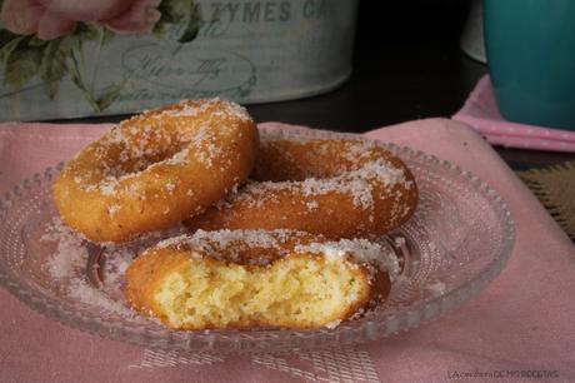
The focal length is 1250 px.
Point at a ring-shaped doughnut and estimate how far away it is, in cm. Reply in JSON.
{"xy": [156, 169], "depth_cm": 44.5}
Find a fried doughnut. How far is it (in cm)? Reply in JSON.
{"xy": [259, 280], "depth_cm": 39.5}
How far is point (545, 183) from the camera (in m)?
0.577
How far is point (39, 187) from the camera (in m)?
0.486
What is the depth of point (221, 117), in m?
0.476
